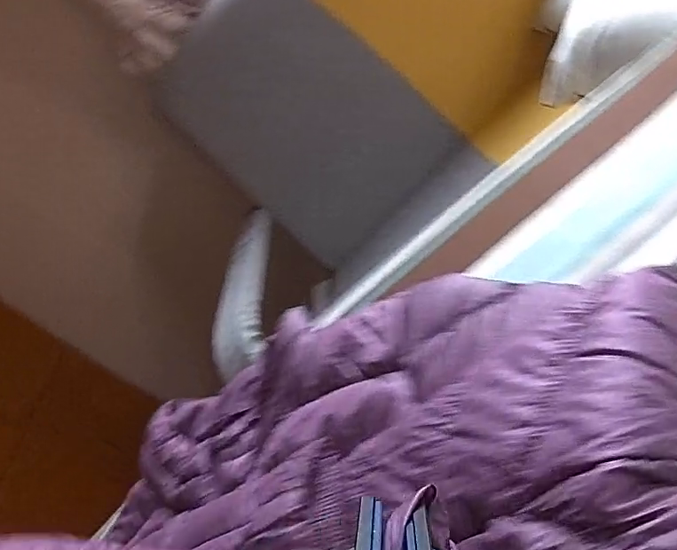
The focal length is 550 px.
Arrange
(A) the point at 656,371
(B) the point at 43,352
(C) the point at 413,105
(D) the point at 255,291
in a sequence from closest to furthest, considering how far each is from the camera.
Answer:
(A) the point at 656,371
(D) the point at 255,291
(C) the point at 413,105
(B) the point at 43,352

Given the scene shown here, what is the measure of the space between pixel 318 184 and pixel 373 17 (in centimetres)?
32.2

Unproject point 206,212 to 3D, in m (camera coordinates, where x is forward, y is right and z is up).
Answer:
(1.379, -0.341, 0.168)

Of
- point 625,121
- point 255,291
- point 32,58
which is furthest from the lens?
point 32,58

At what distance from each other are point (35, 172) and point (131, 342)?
1.999 feet

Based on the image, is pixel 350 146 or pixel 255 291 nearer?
pixel 255 291

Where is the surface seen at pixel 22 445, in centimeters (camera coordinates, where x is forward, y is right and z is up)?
(123.2, -86.2, -41.3)

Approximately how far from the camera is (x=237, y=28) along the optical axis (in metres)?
0.923

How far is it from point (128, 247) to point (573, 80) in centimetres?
123.3

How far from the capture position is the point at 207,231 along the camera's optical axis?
140.6cm

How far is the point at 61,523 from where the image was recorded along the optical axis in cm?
115.6

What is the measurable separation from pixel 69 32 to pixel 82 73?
0.114m

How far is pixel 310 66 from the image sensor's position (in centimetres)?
92.4

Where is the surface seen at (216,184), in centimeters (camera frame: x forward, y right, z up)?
(133.8, -30.7, 23.5)

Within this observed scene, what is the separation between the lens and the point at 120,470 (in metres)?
1.398

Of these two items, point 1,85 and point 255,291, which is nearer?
point 255,291

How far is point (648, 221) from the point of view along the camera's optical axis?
20.2 cm

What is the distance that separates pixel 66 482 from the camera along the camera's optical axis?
125.4cm

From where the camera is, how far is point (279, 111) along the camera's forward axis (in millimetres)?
959

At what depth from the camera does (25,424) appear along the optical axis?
128.1 cm

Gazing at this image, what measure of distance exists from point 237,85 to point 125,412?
1073 millimetres

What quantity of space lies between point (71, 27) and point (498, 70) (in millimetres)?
967

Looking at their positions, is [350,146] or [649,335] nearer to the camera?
[649,335]
